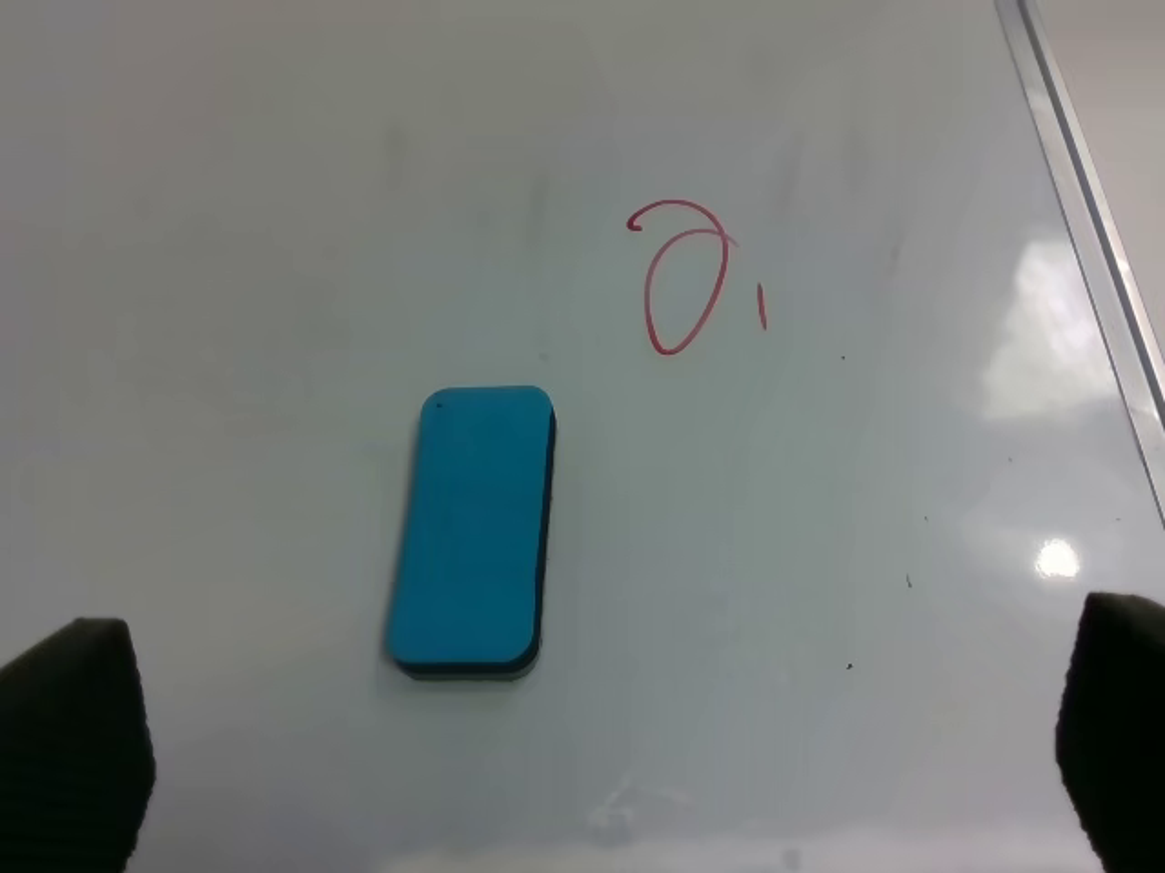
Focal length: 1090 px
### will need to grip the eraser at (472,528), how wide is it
The real-world width of the eraser at (472,528) is close to 5.4 cm.

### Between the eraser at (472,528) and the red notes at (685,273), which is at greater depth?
Comparing the red notes at (685,273) and the eraser at (472,528), the more distant object is the red notes.

